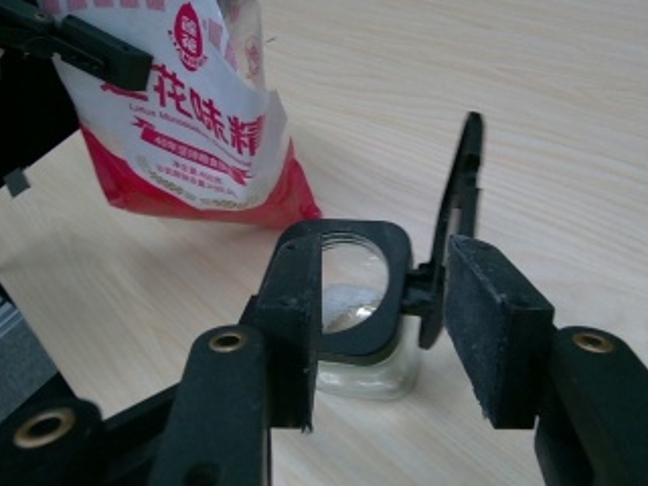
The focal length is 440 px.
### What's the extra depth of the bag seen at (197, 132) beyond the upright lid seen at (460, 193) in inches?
3.9 inches.

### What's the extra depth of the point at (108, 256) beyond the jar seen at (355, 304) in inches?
3.8 inches.

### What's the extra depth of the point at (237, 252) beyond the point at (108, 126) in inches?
3.7 inches.

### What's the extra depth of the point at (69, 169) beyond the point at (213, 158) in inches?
9.4 inches.

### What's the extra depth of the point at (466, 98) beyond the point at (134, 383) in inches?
2.7 inches.

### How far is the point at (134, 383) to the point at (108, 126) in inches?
Roughly 6.8 inches.

